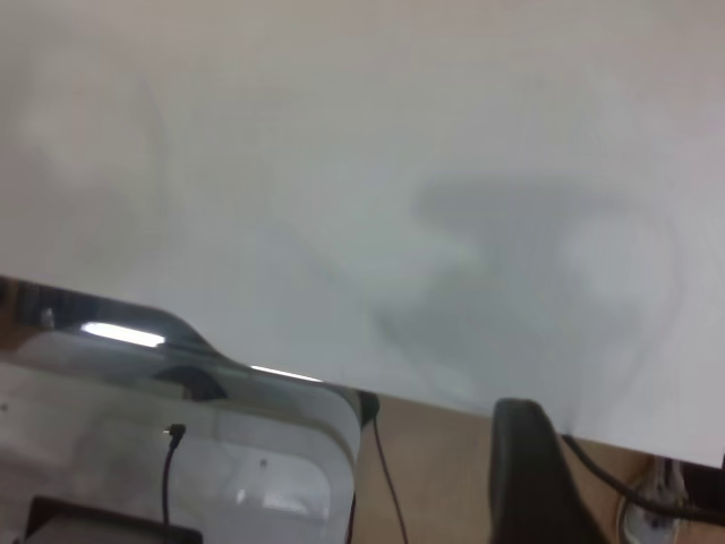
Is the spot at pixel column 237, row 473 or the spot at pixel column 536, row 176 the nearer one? spot at pixel column 536, row 176
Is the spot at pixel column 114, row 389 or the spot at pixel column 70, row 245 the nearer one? spot at pixel column 70, row 245
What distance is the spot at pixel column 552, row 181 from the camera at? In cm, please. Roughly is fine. 43
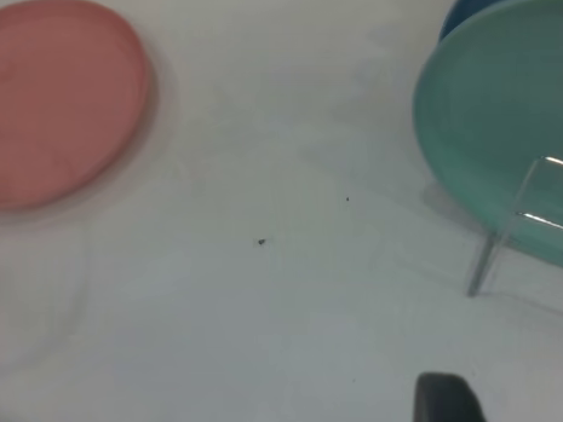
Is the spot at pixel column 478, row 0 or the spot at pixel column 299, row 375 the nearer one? spot at pixel column 478, row 0
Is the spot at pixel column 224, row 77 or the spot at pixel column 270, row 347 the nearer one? spot at pixel column 270, row 347
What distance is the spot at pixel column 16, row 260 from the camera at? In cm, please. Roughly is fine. 52
